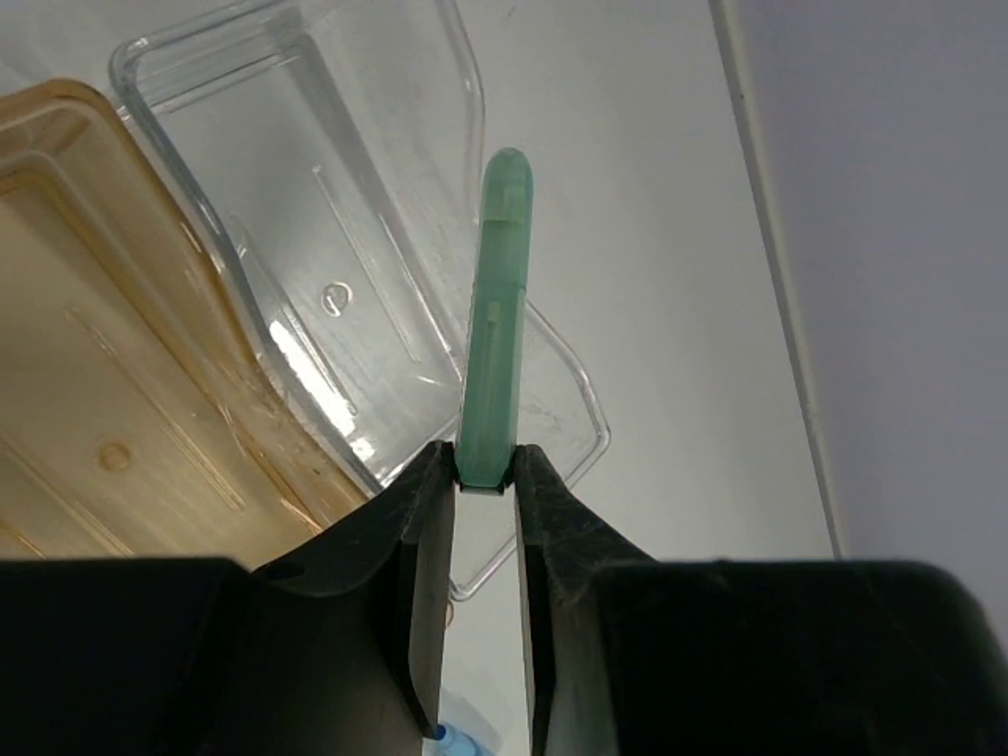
> To pick up the green highlighter, how wide is it across (centimeters)?
1.1 centimetres
> How far back from the lens is the green highlighter (centimeters)?
13.0 centimetres
> Let me know the length of the green highlighter. (Unit: centimeters)
7.8 centimetres
